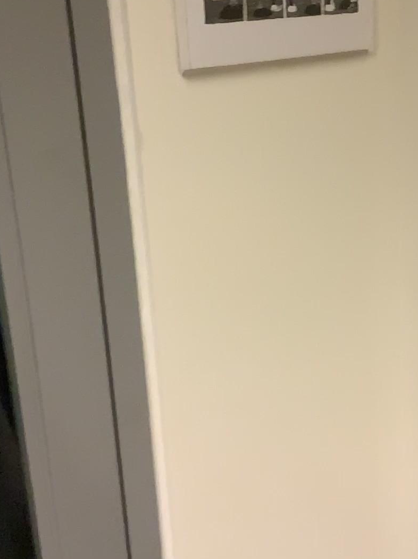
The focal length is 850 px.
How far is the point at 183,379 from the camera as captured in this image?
0.92m

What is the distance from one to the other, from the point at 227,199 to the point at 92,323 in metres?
0.19

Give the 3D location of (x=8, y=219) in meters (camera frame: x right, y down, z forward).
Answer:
(-0.19, -0.06, 0.81)

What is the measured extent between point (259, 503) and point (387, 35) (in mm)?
546

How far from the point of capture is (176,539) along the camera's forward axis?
0.98 meters

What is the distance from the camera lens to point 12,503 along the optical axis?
2.73 metres

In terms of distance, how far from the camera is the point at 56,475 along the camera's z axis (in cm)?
91

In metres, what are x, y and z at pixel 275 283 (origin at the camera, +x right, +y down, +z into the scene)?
(0.07, 0.00, 0.93)

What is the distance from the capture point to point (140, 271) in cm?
87

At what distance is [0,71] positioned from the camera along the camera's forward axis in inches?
30.3

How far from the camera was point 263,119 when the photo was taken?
0.86 m

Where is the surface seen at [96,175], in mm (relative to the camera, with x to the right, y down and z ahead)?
(-110, -101, 834)

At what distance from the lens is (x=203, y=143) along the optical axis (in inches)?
33.2

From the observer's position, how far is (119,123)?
2.69 ft
